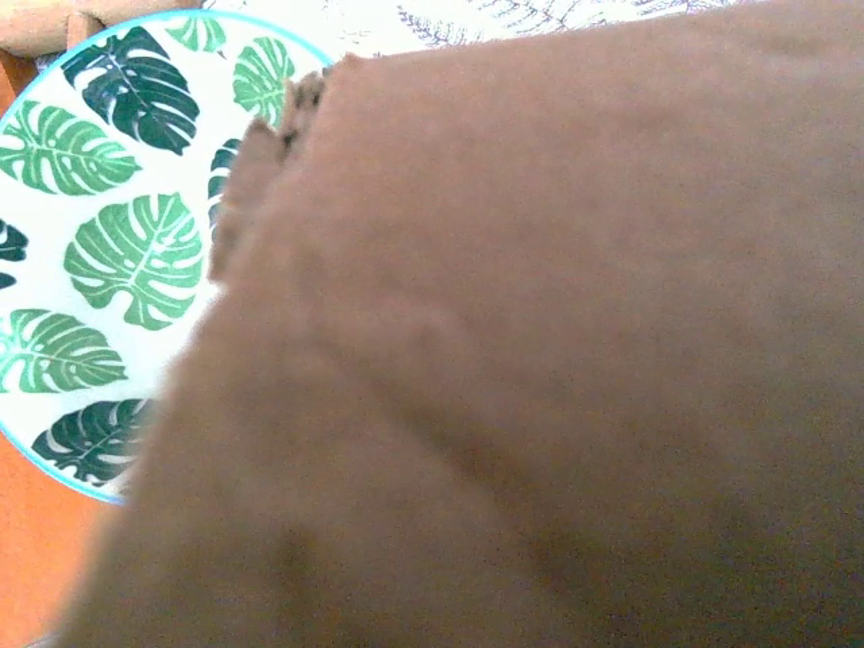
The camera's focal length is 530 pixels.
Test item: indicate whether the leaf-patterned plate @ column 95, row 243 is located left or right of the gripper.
left

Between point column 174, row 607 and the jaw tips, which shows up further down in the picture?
point column 174, row 607

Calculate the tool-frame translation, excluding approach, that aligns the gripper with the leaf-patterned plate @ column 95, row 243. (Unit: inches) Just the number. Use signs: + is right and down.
(-4.2, -0.9)

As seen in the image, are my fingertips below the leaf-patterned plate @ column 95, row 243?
yes

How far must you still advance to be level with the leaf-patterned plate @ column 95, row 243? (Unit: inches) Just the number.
3.4

